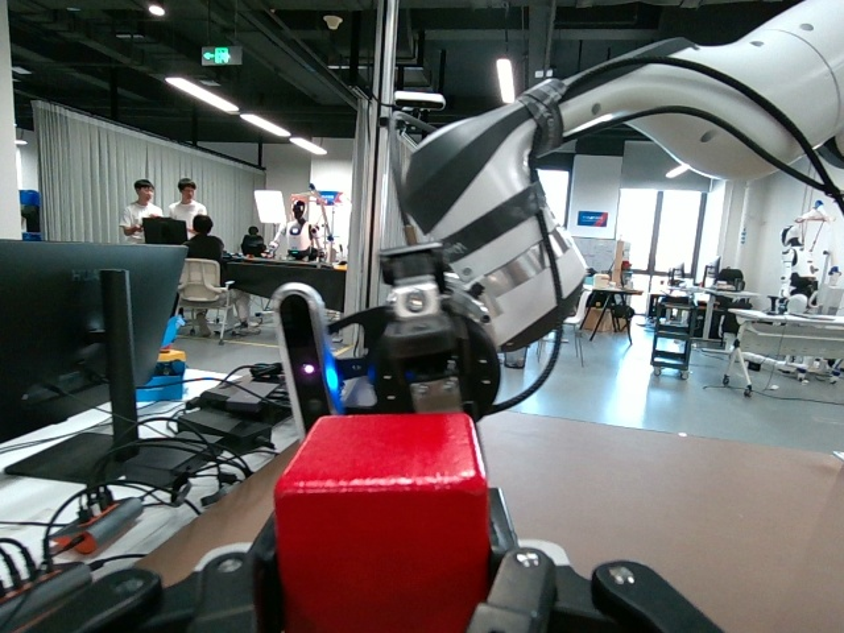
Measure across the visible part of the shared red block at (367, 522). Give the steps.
True size ≈ 4.7 cm
Opposite edges: (276, 522), (488, 522)
Apparent size = 488 - 276 = 212 px
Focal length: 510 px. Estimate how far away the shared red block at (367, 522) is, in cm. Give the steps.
Distance = focal length · true size / apparent size = 510 · 4.7 / 212 = 11.3 cm
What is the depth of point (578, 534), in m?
0.761
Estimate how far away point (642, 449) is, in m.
1.135
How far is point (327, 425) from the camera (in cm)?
14.8
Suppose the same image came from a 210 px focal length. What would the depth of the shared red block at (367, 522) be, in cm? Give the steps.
Distance = focal length · true size / apparent size = 210 · 4.7 / 212 = 4.7 cm
